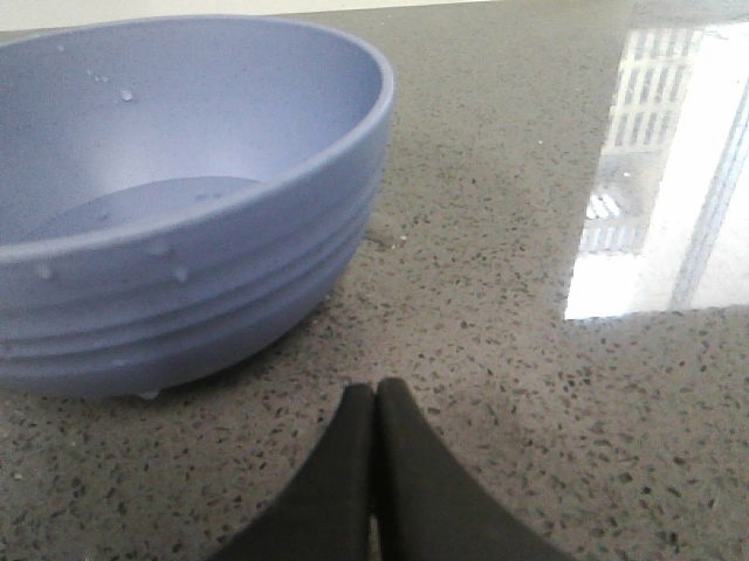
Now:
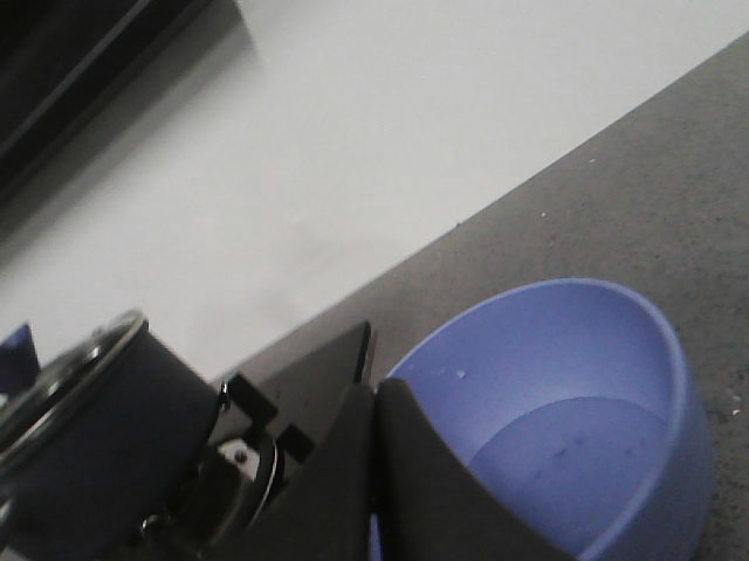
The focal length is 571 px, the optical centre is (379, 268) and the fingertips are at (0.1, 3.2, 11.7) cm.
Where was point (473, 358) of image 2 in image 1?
[150, 83]
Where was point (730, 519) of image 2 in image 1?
[342, 327]
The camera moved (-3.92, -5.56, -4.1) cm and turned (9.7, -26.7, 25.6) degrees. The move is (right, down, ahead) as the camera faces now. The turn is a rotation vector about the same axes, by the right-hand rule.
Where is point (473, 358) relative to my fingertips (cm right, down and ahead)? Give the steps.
Same point in image 1: (150, 83)
Lens distortion: small
Without the rotation = (150, 83) rotated by (-9.7, 26.7, -25.6) degrees = (392, 242)
Disparity in y = 242 - 358 = -116 px
Pixels from centre = 242 - 268 = -26 px
Depth = (focal length * move down - pixels from centre * move ahead) / disparity = (571 * (-5.56) - (-26) * (-4.1)) / (-116) = (-3174.76 - 106.6) / (-116) = -3281.36 / (-116) = 28.3 cm
Right of the camera = (x - centre x) * depth / focal length = (473 - 379) * 28.3 / 571 = 4.7 cm
Down from the camera = (y - centre y) * depth / focal length = (358 - 268) * 28.3 / 571 = 4.5 cm
From the fingertips = (right, down, depth) - fingertips = (4.7, 4.5, 28.3) - (0.1, 3.2, 11.7) = (4.6, 1.3, 16.6) cm
Is that point where the fingertips would close? no
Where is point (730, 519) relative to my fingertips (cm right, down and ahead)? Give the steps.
Same point in image 1: (342, 327)
Lens distortion: small
Without the rotation = (342, 327) rotated by (-9.7, 26.7, -25.6) degrees = (674, 383)
Disparity in y = 383 - 519 = -136 px
Pixels from centre = 383 - 268 = 115 px
Depth = (focal length * move down - pixels from centre * move ahead) / disparity = (571 * (-5.56) - 115 * (-4.1)) / (-136) = (-3174.76 - (-471.5)) / (-136) = -2703.26 / (-136) = 19.9 cm
Right of the camera = (x - centre x) * depth / focal length = (730 - 379) * 19.9 / 571 = 12.2 cm
Down from the camera = (y - centre y) * depth / focal length = (519 - 268) * 19.9 / 571 = 8.7 cm
From the fingertips = (right, down, depth) - fingertips = (12.2, 8.7, 19.9) - (0.1, 3.2, 11.7) = (12.1, 5.5, 8.2) cm
Is that point where the fingertips would close? no
